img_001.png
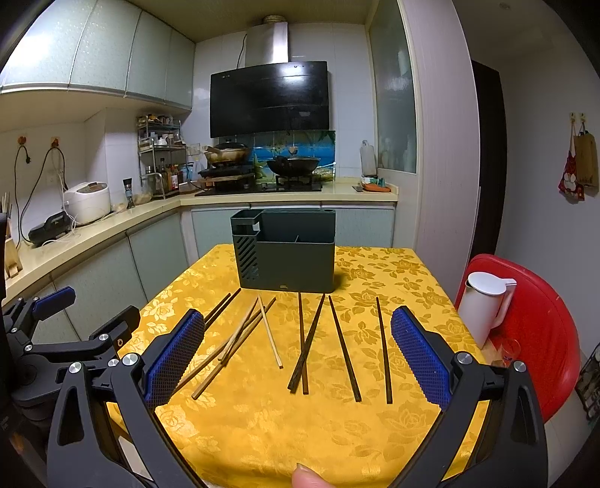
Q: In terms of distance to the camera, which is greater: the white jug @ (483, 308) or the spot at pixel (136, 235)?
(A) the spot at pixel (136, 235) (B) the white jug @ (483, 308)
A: A
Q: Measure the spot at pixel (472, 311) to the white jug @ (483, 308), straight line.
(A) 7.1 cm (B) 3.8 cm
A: B
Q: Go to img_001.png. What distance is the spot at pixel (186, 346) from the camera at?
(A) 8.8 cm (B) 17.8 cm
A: A
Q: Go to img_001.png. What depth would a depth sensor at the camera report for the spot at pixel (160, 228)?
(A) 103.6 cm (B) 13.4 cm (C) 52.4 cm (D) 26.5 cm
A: A
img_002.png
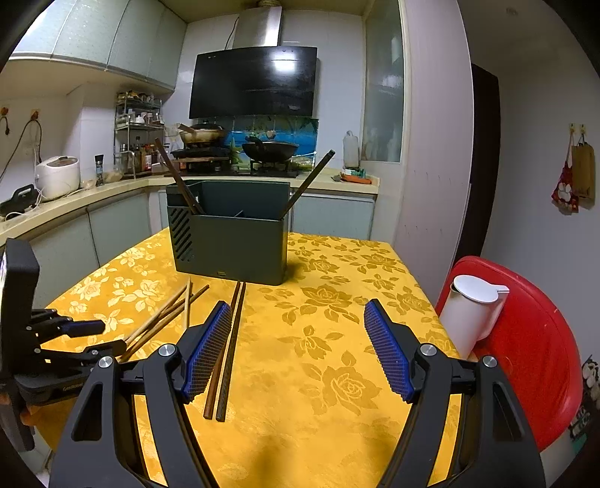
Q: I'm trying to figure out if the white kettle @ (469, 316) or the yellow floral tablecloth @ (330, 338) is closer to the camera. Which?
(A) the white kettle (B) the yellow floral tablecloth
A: B
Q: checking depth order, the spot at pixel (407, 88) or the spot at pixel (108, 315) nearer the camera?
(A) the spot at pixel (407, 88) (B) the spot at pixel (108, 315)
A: B
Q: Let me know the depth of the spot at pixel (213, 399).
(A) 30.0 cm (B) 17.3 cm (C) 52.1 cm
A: B
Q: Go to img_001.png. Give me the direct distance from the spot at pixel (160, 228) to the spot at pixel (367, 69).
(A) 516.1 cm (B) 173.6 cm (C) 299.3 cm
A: B
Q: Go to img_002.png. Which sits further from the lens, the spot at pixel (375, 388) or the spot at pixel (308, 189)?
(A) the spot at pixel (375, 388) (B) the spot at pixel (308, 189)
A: B
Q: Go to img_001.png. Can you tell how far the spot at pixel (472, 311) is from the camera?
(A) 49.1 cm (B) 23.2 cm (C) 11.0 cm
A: A
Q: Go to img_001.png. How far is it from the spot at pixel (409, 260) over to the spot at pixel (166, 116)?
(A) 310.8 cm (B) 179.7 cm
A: B
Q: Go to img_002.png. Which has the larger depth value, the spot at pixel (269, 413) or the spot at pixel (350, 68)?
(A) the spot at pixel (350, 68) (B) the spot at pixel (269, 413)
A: A
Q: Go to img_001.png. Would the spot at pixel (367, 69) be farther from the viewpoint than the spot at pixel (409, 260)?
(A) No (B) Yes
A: B
